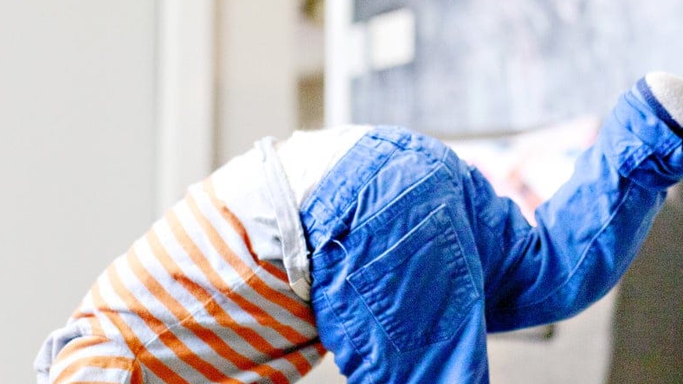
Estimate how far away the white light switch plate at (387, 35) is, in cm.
347.3
